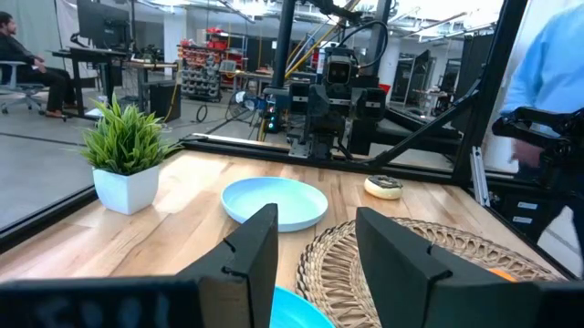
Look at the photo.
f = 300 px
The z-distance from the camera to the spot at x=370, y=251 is 91 mm.
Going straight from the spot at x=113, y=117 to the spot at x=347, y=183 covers 484 mm.
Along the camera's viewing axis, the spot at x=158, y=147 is 467 mm out.
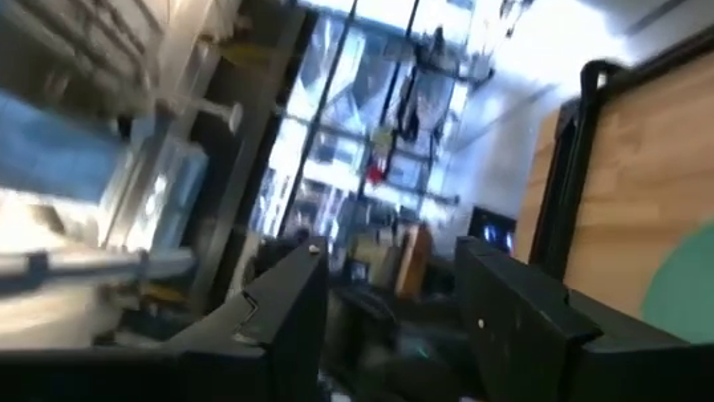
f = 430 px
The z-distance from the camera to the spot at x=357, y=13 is 4614 mm.
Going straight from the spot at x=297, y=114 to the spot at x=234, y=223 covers 1272 mm.
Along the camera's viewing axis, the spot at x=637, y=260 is 468 mm out.
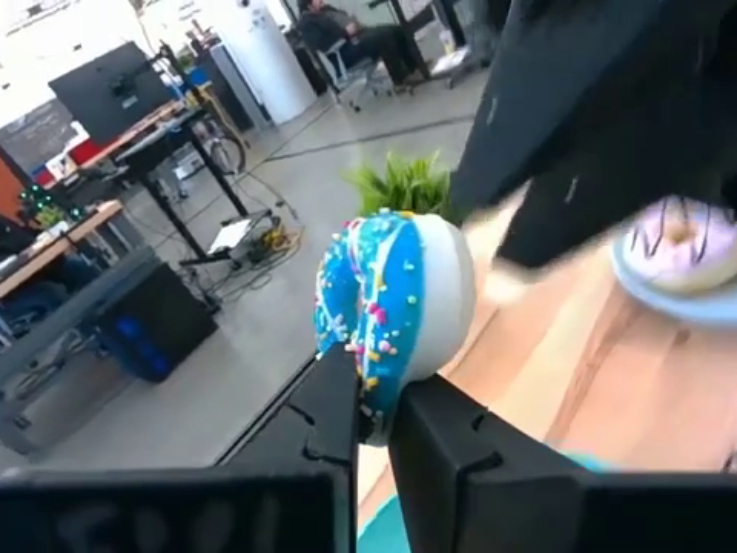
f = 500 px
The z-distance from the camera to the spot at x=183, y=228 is 3446 mm.
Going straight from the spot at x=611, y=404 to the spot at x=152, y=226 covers 3799 mm.
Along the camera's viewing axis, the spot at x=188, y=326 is 2729 mm out.
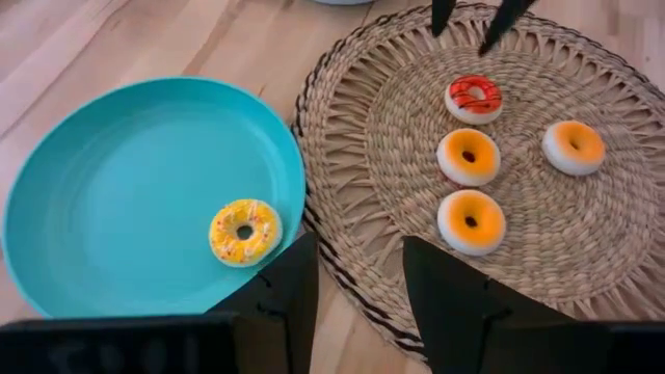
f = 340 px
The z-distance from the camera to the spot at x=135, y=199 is 247 mm.
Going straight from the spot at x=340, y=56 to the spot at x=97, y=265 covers 261 mm.
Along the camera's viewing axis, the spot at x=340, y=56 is 320 mm out.
